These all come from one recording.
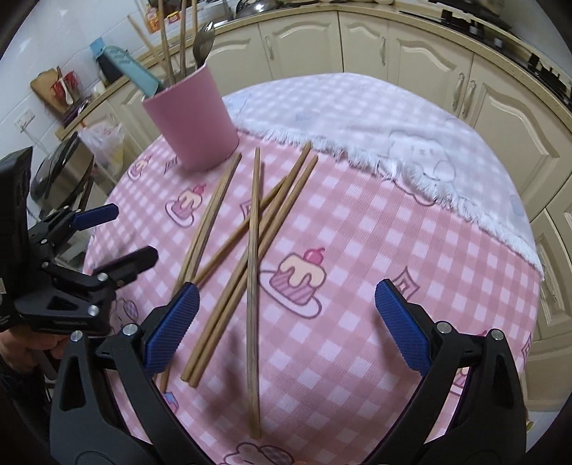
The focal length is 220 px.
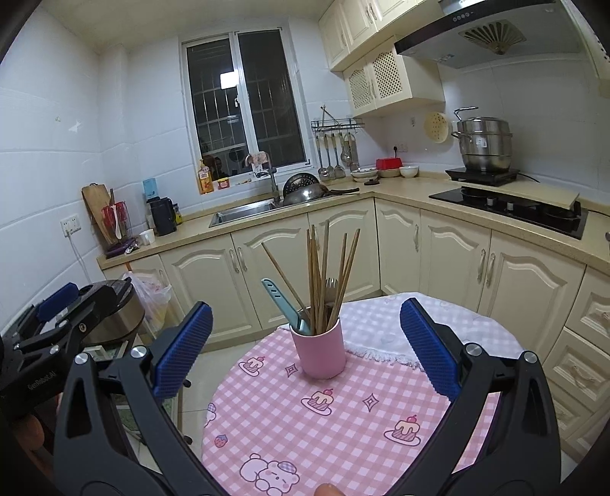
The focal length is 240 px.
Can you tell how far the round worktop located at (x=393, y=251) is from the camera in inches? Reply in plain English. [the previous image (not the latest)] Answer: The range from the camera to the round worktop located at (x=393, y=251) is 6.1 in.
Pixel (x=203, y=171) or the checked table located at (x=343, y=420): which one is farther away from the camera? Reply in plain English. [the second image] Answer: Checking pixel (x=203, y=171) against the checked table located at (x=343, y=420), the farther from the camera turns out to be pixel (x=203, y=171).
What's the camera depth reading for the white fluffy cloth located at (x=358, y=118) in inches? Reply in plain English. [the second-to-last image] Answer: The white fluffy cloth located at (x=358, y=118) appears at a camera distance of 9.5 in.
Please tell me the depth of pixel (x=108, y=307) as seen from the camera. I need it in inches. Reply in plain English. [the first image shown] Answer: From where the picture was taken, pixel (x=108, y=307) is about 3.5 in away.
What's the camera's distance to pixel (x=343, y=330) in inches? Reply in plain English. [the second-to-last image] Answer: Judging by eye, pixel (x=343, y=330) is 5.3 in from the camera.
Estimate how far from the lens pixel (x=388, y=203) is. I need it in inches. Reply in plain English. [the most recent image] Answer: Pixel (x=388, y=203) lies at roughly 50.1 in from the camera.
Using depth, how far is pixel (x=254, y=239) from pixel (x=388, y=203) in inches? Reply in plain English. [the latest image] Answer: Measured in 3D, the distance from pixel (x=254, y=239) to pixel (x=388, y=203) is 30.4 in.
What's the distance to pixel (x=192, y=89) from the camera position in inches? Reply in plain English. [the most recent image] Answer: From where the picture was taken, pixel (x=192, y=89) is about 57.2 in away.
